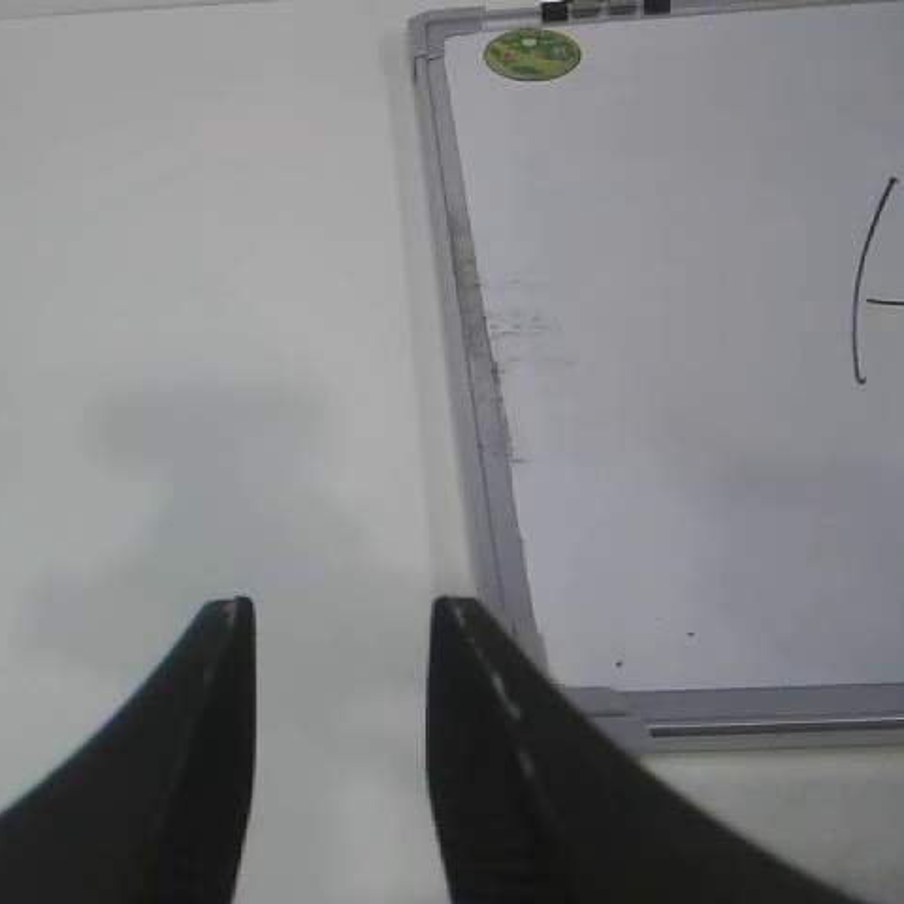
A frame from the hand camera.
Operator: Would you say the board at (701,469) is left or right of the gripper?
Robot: right
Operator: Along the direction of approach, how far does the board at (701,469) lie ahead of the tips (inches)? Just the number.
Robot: 8.8
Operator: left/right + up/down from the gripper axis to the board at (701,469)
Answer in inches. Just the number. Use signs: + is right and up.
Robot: [5.5, -2.8]
